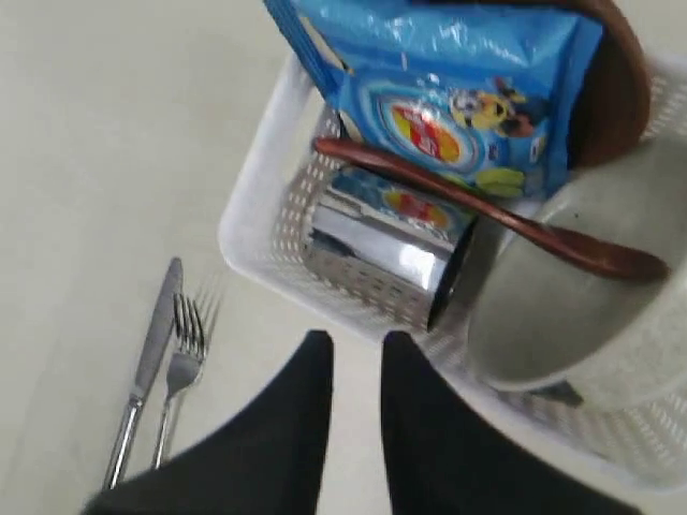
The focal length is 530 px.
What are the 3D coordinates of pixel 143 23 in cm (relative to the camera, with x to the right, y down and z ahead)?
(-14.9, -16.0, 39.9)

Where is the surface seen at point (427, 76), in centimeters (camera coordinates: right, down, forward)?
(3.3, -6.2, 20.7)

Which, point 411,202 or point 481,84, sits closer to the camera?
point 481,84

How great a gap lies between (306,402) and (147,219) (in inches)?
12.98

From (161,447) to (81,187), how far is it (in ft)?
0.660

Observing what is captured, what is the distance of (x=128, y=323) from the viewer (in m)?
0.380

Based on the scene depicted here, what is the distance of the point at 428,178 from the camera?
0.874ft

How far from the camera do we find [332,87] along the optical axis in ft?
0.835

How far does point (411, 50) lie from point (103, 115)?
0.293m

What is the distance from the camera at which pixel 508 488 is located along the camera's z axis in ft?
0.197

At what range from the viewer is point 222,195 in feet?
1.192

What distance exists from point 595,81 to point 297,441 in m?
0.173

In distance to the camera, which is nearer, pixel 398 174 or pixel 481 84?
pixel 481 84

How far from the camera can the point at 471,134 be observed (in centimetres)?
22.7

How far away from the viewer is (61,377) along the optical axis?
1.300 feet

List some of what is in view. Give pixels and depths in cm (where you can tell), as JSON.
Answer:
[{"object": "wooden spoon", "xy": [484, 209], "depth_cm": 25.2}, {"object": "brown plate", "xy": [618, 74], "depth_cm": 17.8}, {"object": "cream bowl", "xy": [580, 300]}, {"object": "steel mug", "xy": [381, 251], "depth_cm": 25.6}]

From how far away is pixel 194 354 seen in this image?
1.172ft

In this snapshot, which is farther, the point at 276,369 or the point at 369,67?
the point at 276,369
